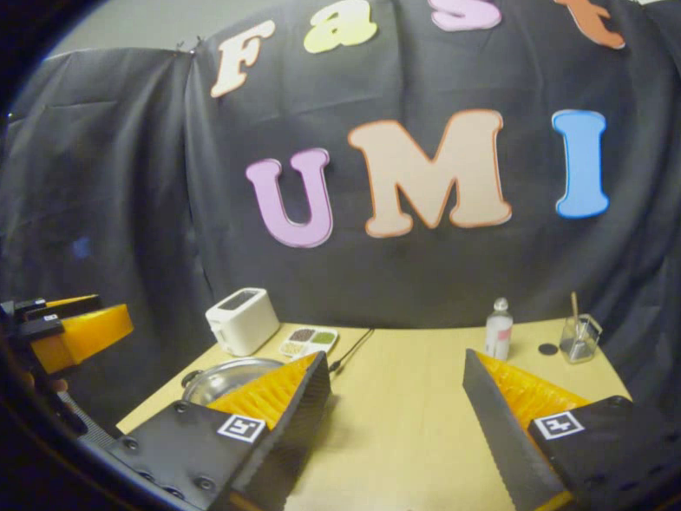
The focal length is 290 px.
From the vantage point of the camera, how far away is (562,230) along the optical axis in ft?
1.73

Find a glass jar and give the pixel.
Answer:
(580, 339)

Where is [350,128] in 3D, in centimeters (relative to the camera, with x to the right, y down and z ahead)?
(1.3, -35.2, 62.4)

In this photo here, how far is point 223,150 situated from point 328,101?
0.40 m

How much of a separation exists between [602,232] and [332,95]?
2.687 feet

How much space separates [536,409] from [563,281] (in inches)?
28.37

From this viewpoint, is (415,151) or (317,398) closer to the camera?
(317,398)

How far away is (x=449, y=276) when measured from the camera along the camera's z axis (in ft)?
2.26

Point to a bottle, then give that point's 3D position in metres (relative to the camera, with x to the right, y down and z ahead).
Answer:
[498,328], at (0.340, 0.191, 0.526)

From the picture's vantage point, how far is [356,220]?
717 millimetres

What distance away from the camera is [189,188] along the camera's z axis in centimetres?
90.9

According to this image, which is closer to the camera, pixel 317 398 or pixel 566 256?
pixel 317 398

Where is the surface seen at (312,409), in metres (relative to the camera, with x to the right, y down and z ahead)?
(-0.017, 0.081, 0.112)

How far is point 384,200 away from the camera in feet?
2.19

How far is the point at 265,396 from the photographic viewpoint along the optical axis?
0.10 meters

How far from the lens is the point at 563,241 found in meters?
0.54

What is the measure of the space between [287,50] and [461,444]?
1.16 metres

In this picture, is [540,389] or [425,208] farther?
[425,208]

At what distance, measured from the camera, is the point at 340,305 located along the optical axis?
2.802 ft
